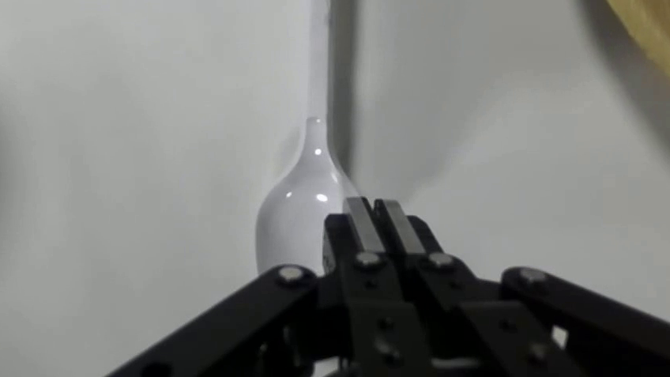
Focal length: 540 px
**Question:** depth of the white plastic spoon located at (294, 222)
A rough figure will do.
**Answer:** Around 18 cm.

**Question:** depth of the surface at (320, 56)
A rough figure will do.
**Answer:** Around 17 cm.

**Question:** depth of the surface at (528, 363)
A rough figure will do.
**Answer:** Around 9 cm.

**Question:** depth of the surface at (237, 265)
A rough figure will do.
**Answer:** Around 19 cm.

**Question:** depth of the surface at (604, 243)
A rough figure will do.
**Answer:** Around 19 cm.

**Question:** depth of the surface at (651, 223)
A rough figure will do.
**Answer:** Around 19 cm.

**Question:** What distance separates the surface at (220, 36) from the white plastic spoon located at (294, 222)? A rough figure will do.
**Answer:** About 7 cm apart.

